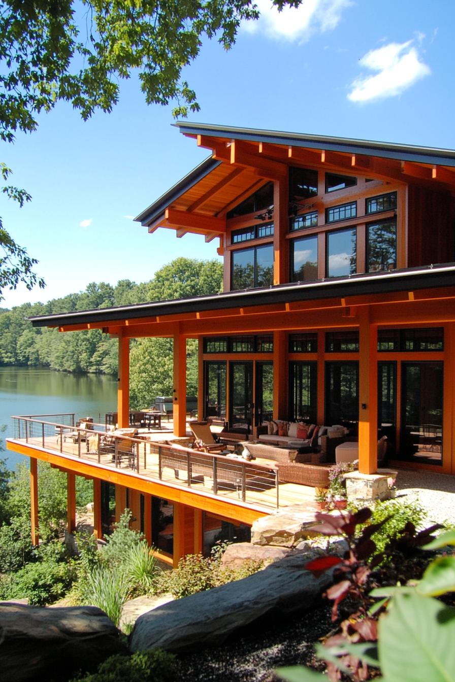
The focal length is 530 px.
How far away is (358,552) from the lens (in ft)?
7.86

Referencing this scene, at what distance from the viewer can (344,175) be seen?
1236cm

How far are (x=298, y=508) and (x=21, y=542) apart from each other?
1072 centimetres

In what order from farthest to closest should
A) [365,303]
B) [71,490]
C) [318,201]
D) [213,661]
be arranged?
[71,490] > [318,201] > [365,303] > [213,661]

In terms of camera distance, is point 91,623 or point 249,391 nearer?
point 91,623

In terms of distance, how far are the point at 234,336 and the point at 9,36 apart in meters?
10.6

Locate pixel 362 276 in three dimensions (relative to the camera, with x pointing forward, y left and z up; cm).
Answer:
(816, -207, 99)

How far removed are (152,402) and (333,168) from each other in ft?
83.1

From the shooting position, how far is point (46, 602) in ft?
39.1

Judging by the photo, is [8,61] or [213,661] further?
[8,61]

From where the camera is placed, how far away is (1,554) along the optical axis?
1480cm

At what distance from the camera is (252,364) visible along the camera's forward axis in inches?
590

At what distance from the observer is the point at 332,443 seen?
10.7m

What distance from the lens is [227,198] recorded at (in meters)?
15.3

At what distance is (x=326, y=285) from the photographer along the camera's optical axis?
8.58 m

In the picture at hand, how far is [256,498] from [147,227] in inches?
397

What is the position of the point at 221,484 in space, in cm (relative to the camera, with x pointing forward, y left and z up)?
(994, 11, -269)

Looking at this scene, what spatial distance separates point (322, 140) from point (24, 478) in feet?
62.9

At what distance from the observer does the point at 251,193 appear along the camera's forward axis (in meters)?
15.1

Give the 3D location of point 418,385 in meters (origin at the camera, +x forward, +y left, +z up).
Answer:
(11.16, -4.01, -0.93)

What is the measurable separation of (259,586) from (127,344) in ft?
36.2

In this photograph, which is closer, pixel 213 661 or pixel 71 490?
pixel 213 661

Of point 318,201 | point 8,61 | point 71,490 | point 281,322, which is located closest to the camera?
point 8,61
